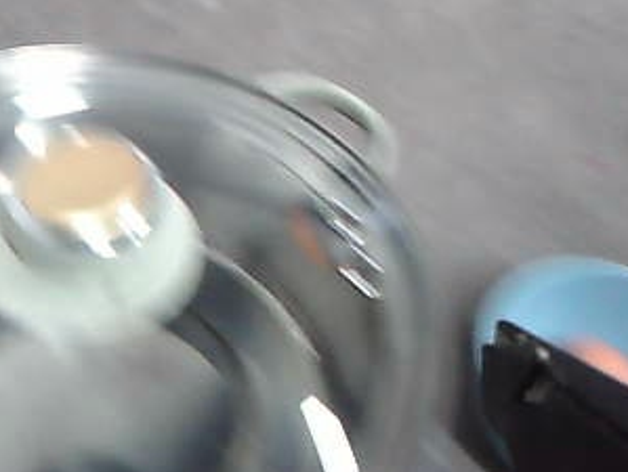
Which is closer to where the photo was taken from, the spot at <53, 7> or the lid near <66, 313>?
lid near <66, 313>
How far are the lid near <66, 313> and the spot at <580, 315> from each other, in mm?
268
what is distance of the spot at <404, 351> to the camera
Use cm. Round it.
33
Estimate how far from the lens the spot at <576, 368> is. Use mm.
121
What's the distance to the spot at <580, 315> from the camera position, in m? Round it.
0.46
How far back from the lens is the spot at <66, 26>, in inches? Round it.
23
